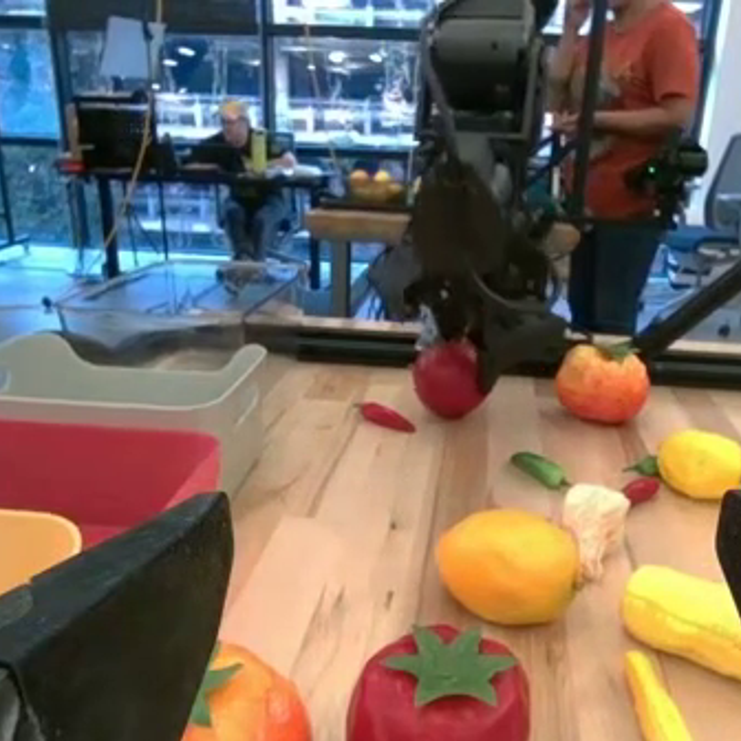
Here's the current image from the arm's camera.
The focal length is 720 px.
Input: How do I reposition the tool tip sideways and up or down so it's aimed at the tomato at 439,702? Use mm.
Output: 1 millimeter left; 119 millimeters down
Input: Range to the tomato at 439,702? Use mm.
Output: roughly 237 millimeters
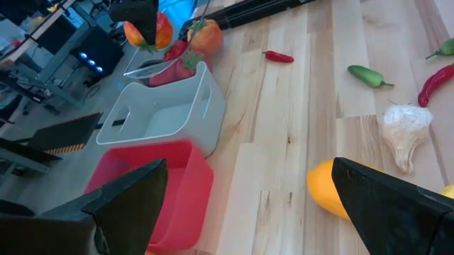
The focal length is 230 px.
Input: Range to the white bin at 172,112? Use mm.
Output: roughly 455 millimeters
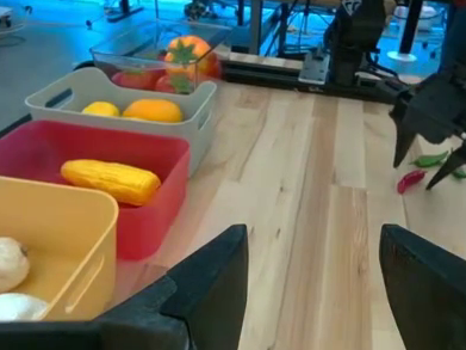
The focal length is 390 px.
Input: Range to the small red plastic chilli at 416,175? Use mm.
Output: roughly 499 millimeters
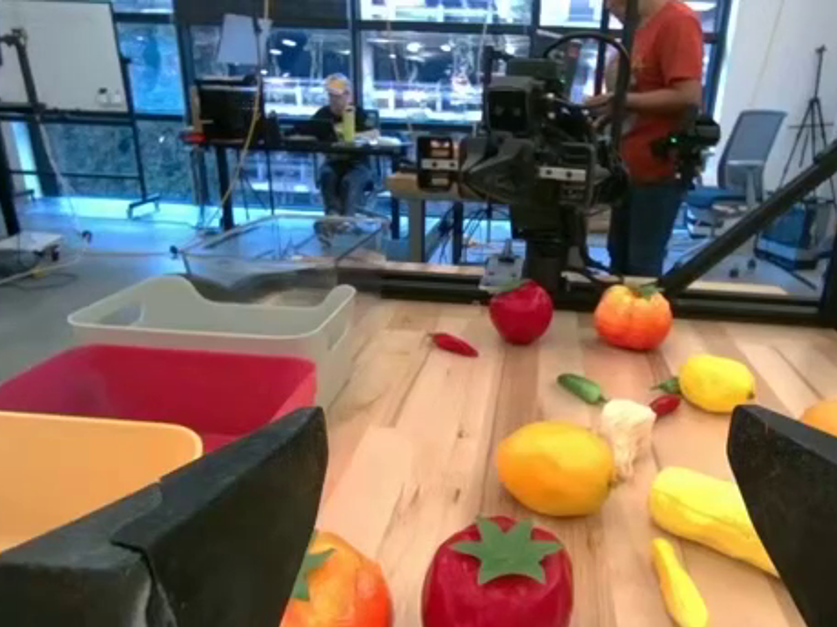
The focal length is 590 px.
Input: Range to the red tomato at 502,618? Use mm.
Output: roughly 231 millimeters
